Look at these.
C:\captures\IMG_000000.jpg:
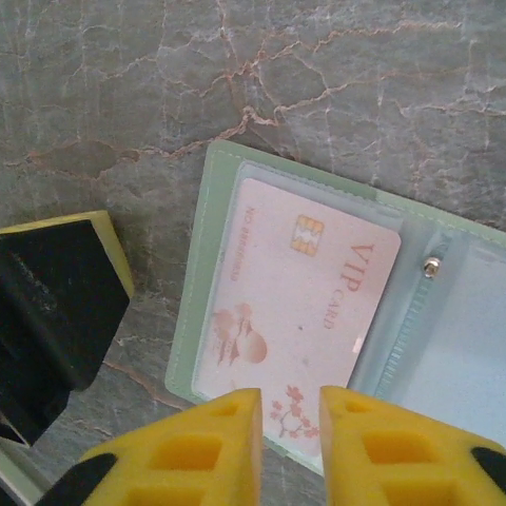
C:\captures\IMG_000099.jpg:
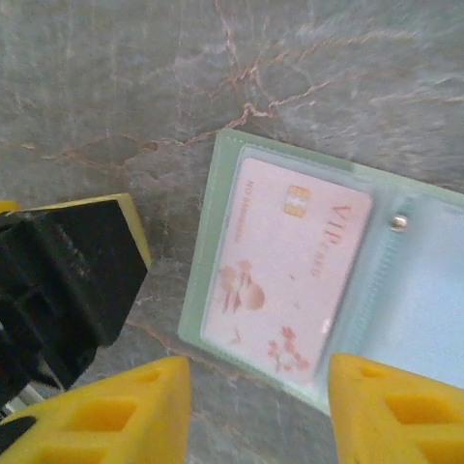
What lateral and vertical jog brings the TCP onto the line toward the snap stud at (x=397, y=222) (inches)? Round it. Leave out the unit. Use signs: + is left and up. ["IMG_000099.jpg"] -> [-2, +1]
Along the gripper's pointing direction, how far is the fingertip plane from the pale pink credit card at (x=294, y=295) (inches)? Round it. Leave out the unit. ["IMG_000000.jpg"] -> 2
